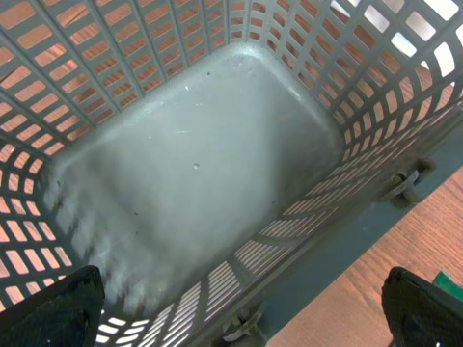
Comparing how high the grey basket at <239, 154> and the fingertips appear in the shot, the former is higher.
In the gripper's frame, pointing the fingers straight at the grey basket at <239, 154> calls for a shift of 1 mm left and 84 mm down.
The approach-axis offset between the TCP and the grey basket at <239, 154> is 306 mm.
